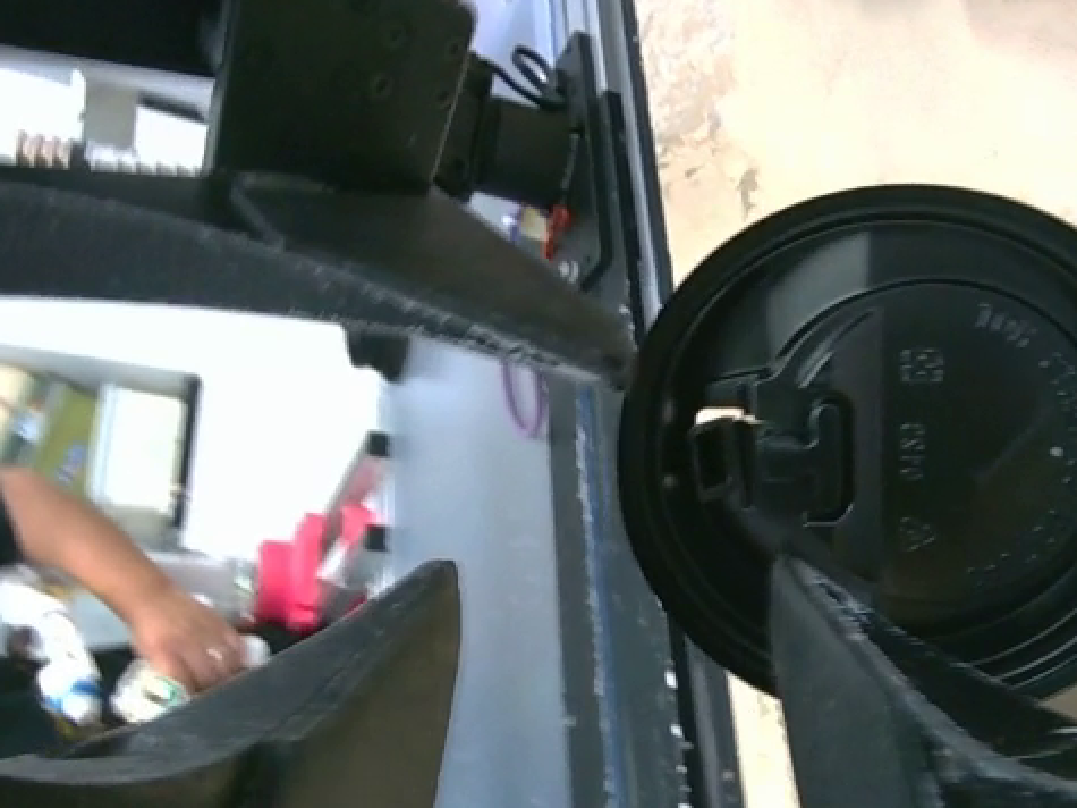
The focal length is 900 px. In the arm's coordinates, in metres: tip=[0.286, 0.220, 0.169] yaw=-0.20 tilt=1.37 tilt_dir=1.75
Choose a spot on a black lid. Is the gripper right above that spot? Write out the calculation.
Black lid: pixel (948, 391)
Going straight down, the gripper lands at: (726, 589)
Gap right in the picture ≈ 0.034 m
Gap up in the picture ≈ 0.030 m
Picture right, in the arm's axes = (cos(yaw), sin(yaw)) = (cos(-0.20), sin(-0.20)) = (0.980, -0.199)
Picture up, in the arm's axes = (-sin(yaw), cos(yaw)) = (0.199, 0.980)
Move = gap right · picture right + gap up · picture up = 0.034 · (0.980, -0.199) + 0.030 · (0.199, 0.980) = (0.039, 0.023) m
Target = tip + move = (0.286, 0.220) + (0.039, 0.023) = (0.325, 0.243) m
Length of the move = √(0.039² + 0.023²) = 0.045 m
Lined up (within 0.02 m)? 0.045 ≥ 0.02, so no
